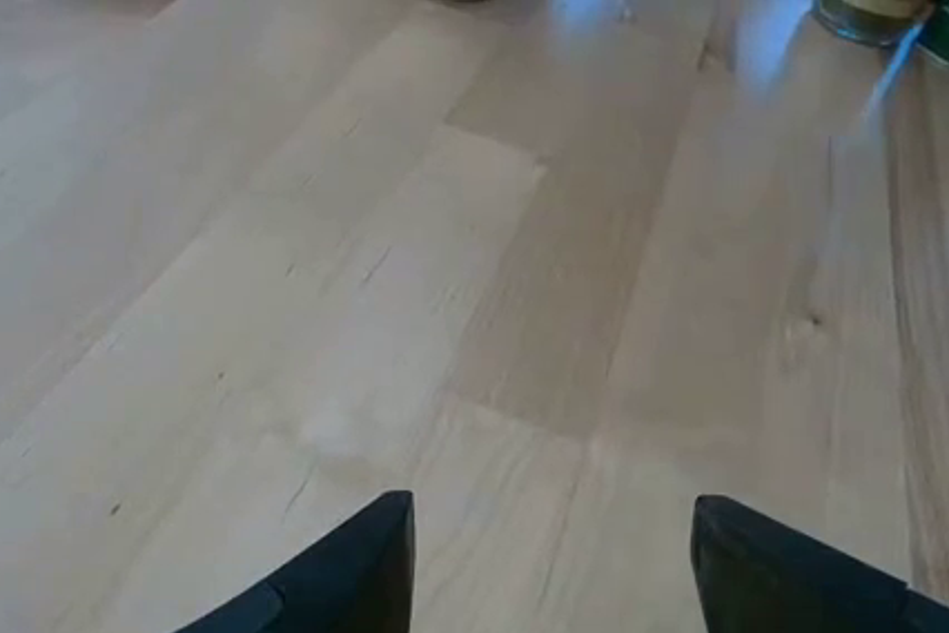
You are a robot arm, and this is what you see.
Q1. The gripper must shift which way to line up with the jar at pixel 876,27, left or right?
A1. My answer: right.

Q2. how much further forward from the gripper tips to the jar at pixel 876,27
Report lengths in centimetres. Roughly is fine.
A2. The jar at pixel 876,27 is 35 cm ahead.

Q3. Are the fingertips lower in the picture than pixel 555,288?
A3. Yes.

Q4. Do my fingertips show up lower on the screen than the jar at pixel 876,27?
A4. Yes.

